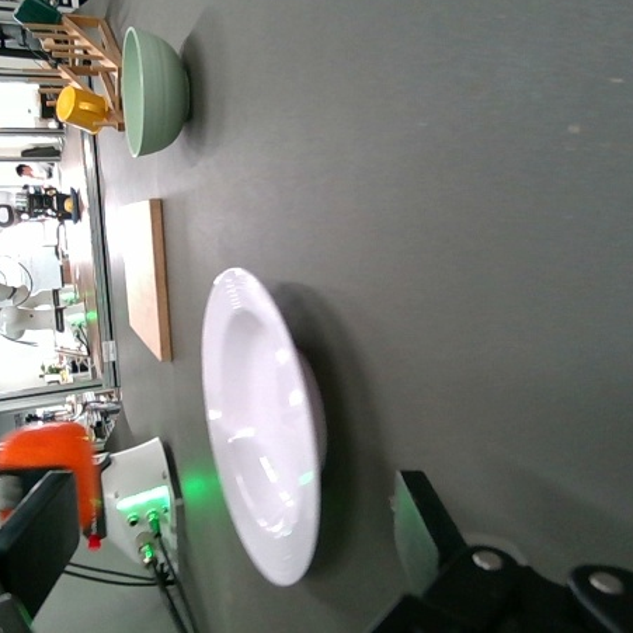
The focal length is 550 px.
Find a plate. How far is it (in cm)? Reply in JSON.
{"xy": [258, 423], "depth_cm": 43.6}
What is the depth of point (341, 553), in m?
0.346
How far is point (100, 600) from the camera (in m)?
0.841
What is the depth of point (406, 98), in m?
0.247
